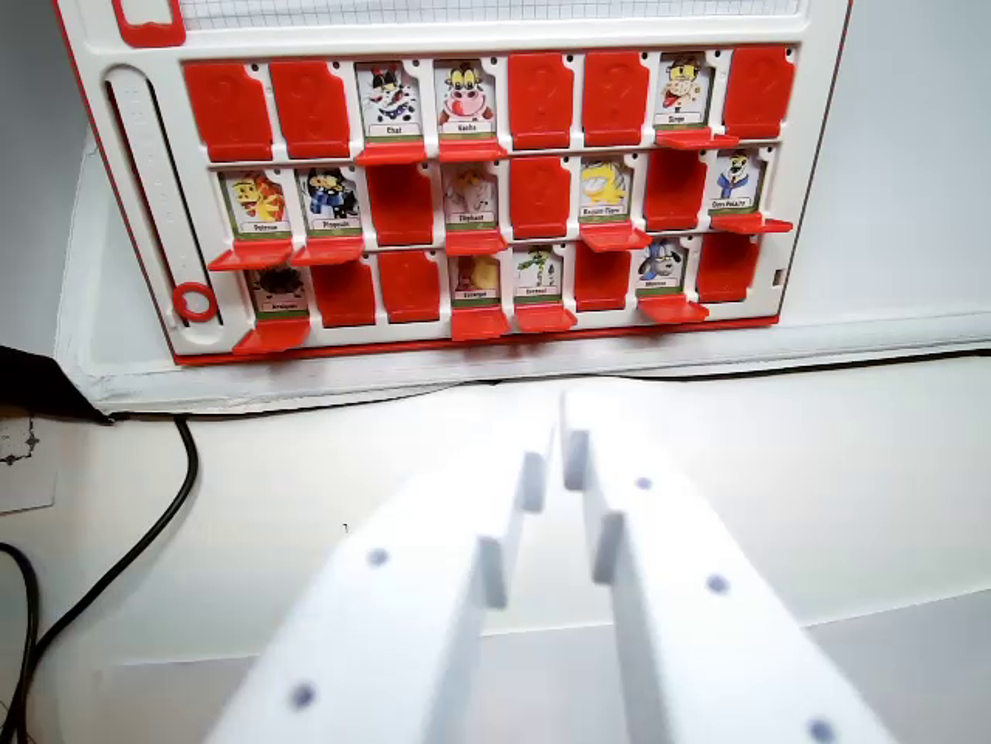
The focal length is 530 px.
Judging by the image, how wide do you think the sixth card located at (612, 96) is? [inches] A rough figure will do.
Something like 1 inch.
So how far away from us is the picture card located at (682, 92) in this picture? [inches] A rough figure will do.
Maybe 9 inches.
